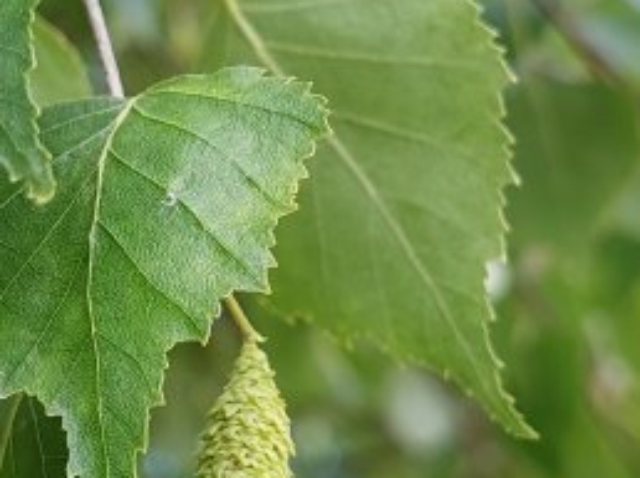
### Tell me how far into the scene the green leaf at [112, 253] sits, measured from the camera.
[A] 23.7 cm
[B] 14.0 cm
[C] 40.2 cm
[A] 23.7 cm

